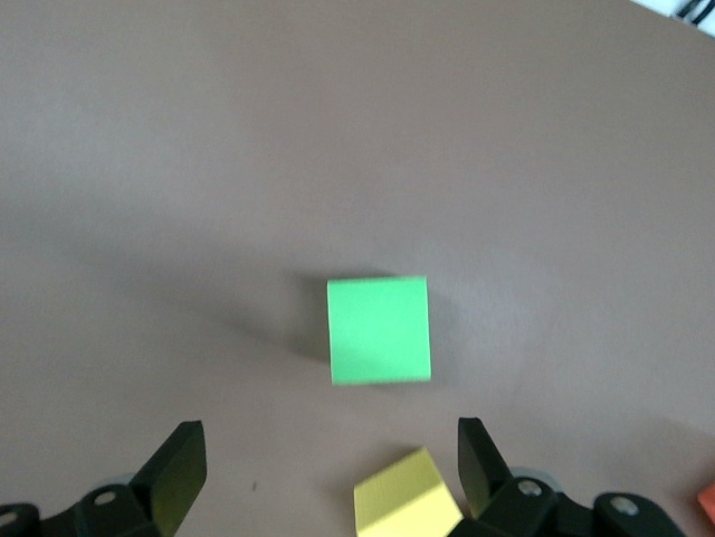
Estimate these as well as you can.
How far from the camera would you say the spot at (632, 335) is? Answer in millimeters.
about 329 millimeters
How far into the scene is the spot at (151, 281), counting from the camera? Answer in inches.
about 12.3 inches
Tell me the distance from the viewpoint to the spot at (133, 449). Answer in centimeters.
about 30.7 centimeters
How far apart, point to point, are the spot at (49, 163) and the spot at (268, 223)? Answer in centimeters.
about 16.4 centimeters
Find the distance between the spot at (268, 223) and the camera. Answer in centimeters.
about 31.8 centimeters
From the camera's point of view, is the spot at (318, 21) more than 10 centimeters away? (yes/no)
yes
